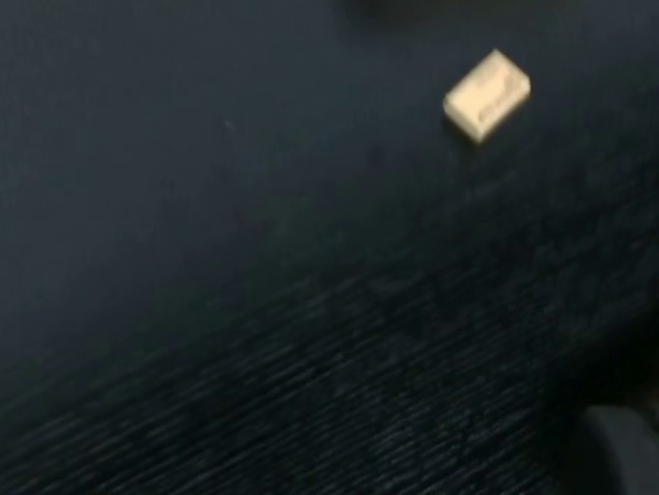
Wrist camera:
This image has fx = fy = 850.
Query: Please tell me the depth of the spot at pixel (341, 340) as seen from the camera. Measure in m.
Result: 0.369 m
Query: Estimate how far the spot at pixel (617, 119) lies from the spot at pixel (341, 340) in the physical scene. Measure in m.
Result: 0.165 m
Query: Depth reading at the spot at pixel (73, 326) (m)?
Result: 0.372 m
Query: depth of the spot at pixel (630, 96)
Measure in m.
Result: 0.402 m
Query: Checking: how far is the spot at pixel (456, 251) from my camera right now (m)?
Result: 0.381 m
